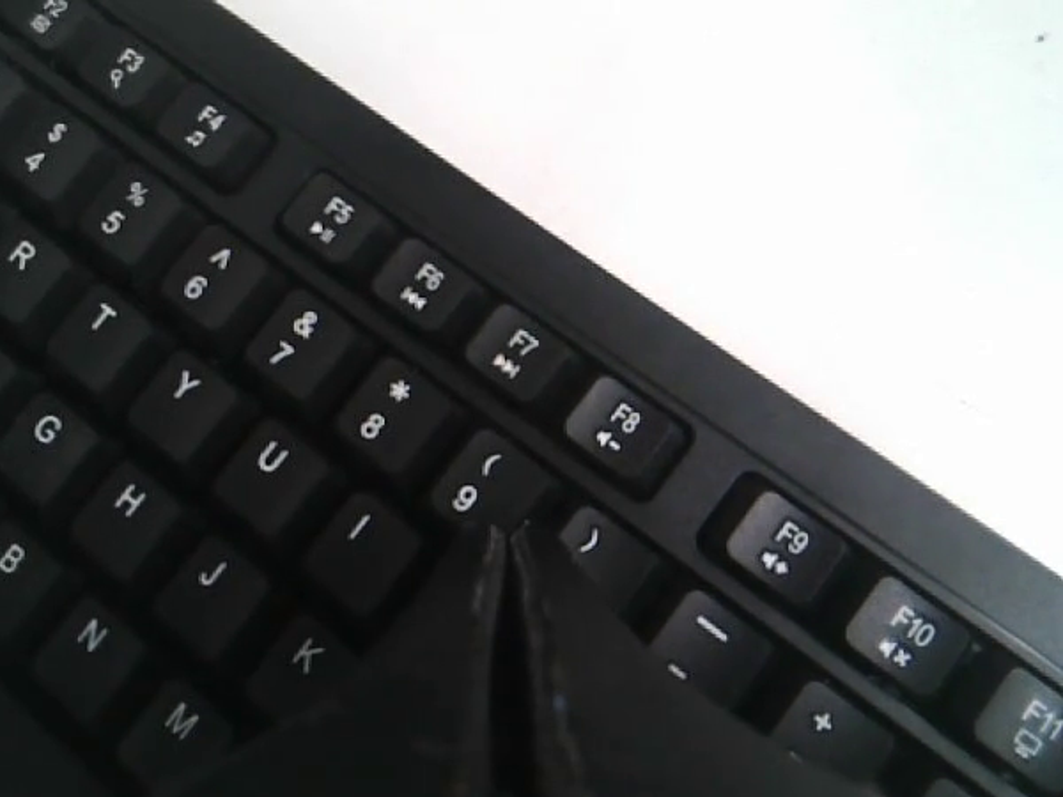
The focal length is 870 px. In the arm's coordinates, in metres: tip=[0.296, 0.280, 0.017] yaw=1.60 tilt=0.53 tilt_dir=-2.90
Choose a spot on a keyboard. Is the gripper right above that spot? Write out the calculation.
Keyboard: pixel (250, 353)
Going straight down, the gripper lands at: (510, 630)
Offset right in the picture ≈ -0.042 m
Offset up in the picture ≈ 0.041 m
Picture right, in the arm's axes = (cos(yaw), sin(yaw)) = (cos(1.60), sin(1.60)) = (-0.029, 1.000)
Picture up, in the arm's axes = (-sin(yaw), cos(yaw)) = (-1.000, -0.029)
Move = offset right · picture right + offset up · picture up = -0.042 · (-0.029, 1.000) + 0.041 · (-1.000, -0.029) = (-0.040, -0.043) m
New position = tip + move = (0.296, 0.280) + (-0.040, -0.043) = (0.256, 0.237) m
Distance to move = √((-0.040)² + (-0.043)²) = 0.059 m
Lined up (within 0.02 m)? 0.059 ≥ 0.02, so no
